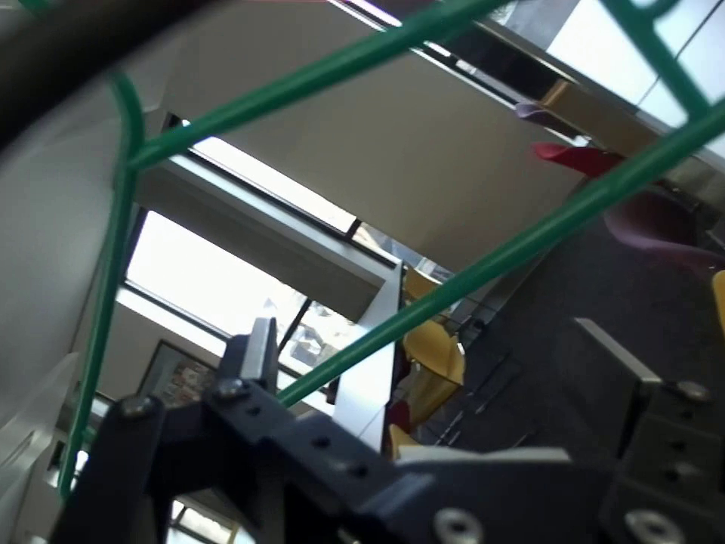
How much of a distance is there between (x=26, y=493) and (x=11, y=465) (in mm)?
1017

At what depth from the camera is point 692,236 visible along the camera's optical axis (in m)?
1.418

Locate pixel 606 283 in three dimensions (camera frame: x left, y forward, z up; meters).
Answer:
(-1.245, 2.792, -0.060)

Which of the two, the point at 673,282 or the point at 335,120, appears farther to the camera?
the point at 335,120

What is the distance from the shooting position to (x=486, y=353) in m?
3.587

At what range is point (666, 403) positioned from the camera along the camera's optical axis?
11.5 centimetres

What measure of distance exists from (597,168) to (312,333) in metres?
2.796

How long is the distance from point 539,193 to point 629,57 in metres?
1.685

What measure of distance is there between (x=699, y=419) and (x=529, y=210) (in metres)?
3.612

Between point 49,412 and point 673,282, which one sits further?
point 49,412

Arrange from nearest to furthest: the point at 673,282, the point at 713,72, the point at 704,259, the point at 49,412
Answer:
the point at 704,259 → the point at 713,72 → the point at 673,282 → the point at 49,412

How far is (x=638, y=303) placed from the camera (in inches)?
98.81

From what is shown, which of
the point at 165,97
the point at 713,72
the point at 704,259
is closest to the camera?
the point at 704,259

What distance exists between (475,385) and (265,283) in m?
1.809

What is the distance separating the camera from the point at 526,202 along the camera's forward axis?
352.4 cm

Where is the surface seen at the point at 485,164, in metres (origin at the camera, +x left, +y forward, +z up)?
(-0.791, 3.442, 0.698)

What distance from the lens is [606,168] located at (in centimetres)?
197.8

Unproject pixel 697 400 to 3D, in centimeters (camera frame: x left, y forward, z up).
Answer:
(-7.0, 11.6, -2.7)

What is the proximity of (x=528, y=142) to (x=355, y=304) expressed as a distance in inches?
63.36

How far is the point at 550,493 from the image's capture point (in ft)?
0.275

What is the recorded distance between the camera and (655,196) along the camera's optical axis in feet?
4.891

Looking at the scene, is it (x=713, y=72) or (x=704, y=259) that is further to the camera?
(x=713, y=72)

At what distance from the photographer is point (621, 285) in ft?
8.827
